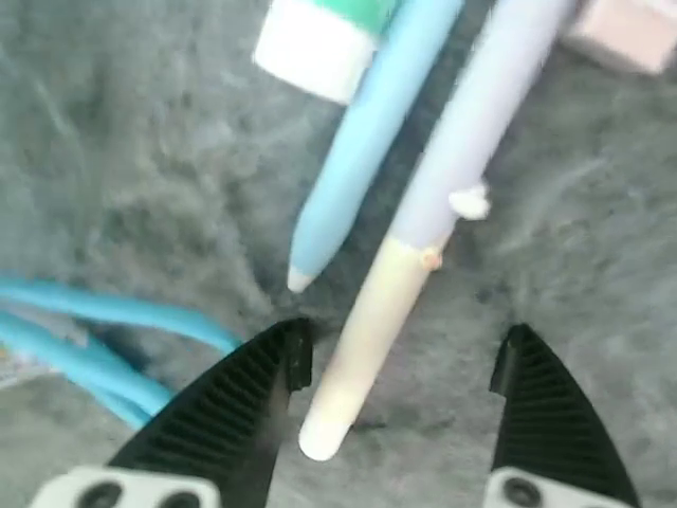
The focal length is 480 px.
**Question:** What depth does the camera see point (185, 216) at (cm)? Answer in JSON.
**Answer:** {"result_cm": 11.8}

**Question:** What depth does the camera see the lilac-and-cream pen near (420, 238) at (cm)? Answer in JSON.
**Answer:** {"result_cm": 10.6}

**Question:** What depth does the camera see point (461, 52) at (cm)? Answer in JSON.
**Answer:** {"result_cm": 10.1}

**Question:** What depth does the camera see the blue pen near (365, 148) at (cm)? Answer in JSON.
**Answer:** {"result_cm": 10.2}

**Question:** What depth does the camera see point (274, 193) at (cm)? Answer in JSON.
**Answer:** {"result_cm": 11.5}

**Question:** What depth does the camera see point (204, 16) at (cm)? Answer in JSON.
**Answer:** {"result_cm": 10.1}

